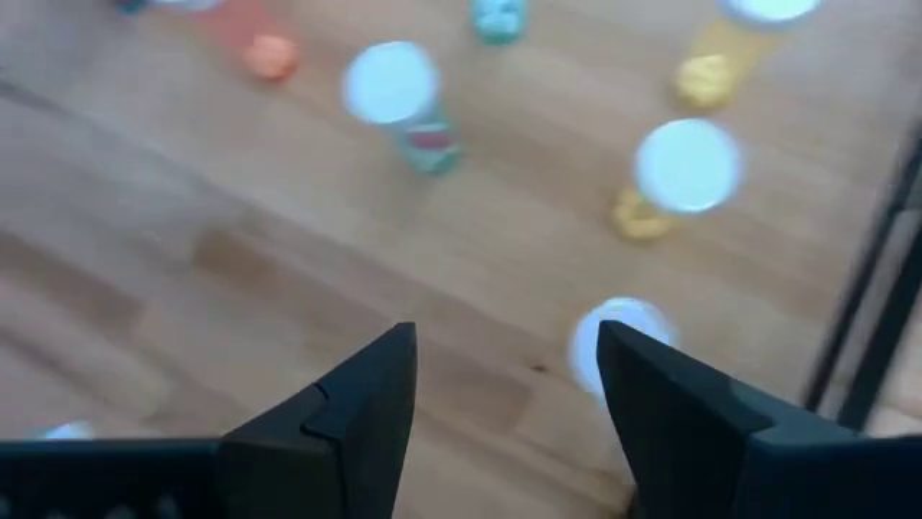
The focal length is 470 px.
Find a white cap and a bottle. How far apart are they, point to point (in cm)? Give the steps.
White cap: pixel (686, 160), depth ≈ 12.7 cm
Bottle: pixel (392, 72), depth ≈ 14.3 cm
Difference across the image ≈ 8.8 cm
Depth difference = 14.3 − 12.7 = 1.6 cm
Distance = √(difference across the image² + depth difference²) = √(8.8² + 1.6²) = 8.9 cm
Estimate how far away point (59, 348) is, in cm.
38.1
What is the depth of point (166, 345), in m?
0.37
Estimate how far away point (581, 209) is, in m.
0.19
